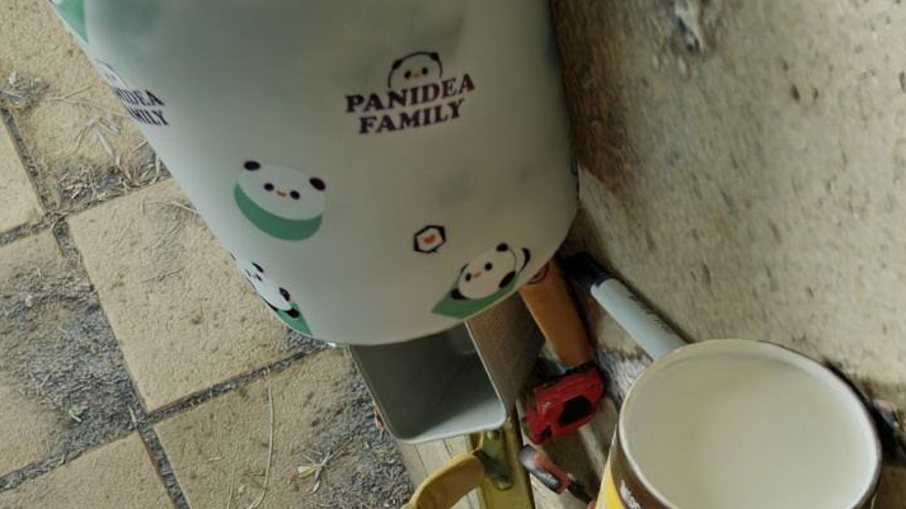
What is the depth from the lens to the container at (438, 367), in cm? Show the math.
Opposite edges: (370, 393), (543, 339)
Real size across the line of sight ≈ 12.2 cm
Size in pixels = √((543 - 370)² + (393 - 339)²) = 181 px
Focal length ≈ 1170 px
Distance = focal length · real size / size in pixels = 1170 · 12.2 / 181 = 78.9 cm
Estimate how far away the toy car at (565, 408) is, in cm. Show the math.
Opposite edges: (524, 418), (606, 385)
Real size across the line of sight ≈ 6.0 cm
Size in pixels = √((606 - 524)² + (418 - 385)²) = 88 px
Distance = focal length · real size / size in pixels = 1170 · 6.0 / 88 = 79.8 cm
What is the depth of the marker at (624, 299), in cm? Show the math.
Opposite edges: (572, 254), (670, 352)
Real size across the line of sight ≈ 7.2 cm
Size in pixels = √((670 - 572)² + (352 - 254)²) = 139 px
Distance = focal length · real size / size in pixels = 1170 · 7.2 / 139 = 60.6 cm
